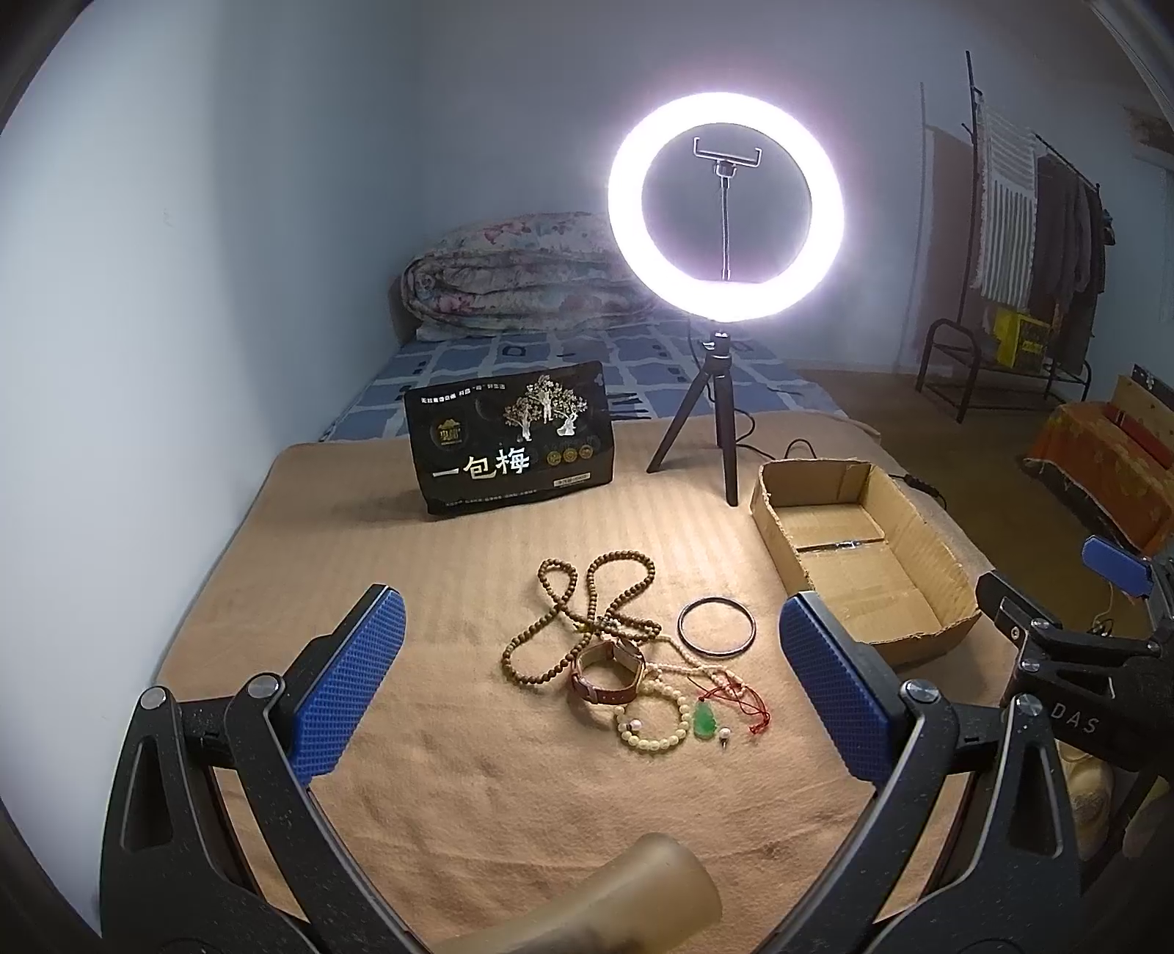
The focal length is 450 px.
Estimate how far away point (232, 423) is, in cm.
49.2
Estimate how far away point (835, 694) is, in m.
0.074
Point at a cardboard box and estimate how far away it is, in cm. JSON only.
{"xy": [899, 591], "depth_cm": 37.8}
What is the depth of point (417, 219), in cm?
127.2
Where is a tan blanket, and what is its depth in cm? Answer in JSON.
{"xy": [475, 796], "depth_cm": 24.6}
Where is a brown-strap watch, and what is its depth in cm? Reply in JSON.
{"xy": [605, 650], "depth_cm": 35.0}
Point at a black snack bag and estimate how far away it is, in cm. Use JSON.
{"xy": [507, 439], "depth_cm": 51.4}
